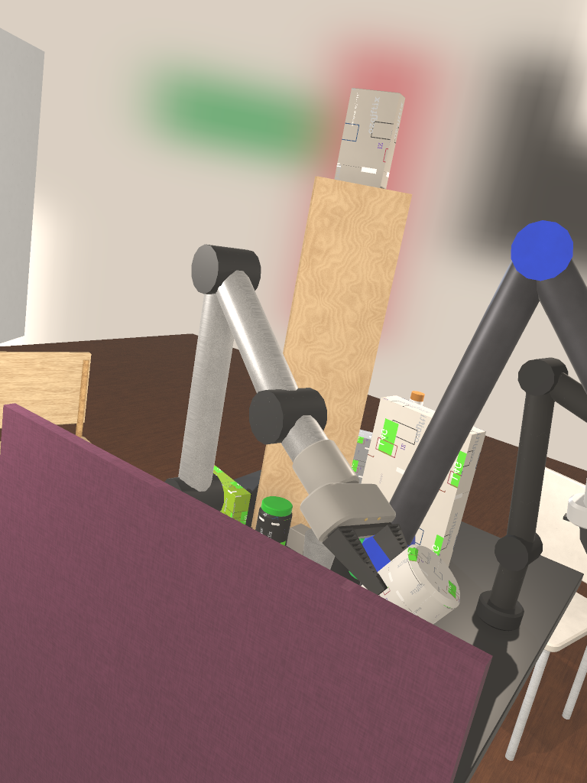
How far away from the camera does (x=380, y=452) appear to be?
4.255ft

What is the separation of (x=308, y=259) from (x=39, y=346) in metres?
5.275

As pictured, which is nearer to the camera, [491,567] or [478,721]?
[478,721]

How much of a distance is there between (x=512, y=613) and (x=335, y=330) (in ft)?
1.993

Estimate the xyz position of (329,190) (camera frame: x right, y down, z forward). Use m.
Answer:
(0.064, -0.364, 1.168)

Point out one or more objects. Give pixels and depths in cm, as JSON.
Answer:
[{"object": "jar", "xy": [275, 518], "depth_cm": 125.1}]

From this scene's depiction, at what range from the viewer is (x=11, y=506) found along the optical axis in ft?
3.377

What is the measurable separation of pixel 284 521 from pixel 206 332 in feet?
1.425

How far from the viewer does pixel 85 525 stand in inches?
36.44

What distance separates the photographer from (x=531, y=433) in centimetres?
110.2

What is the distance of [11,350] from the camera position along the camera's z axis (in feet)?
18.420

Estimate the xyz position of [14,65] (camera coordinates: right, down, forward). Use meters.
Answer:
(-2.213, -2.590, 5.114)

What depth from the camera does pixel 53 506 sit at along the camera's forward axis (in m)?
0.964

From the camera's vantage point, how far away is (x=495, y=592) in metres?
1.173

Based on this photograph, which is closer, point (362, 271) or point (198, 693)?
point (198, 693)

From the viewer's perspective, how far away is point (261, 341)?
36.84 inches

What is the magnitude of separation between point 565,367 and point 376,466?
1.338 ft

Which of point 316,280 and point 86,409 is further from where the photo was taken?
point 86,409
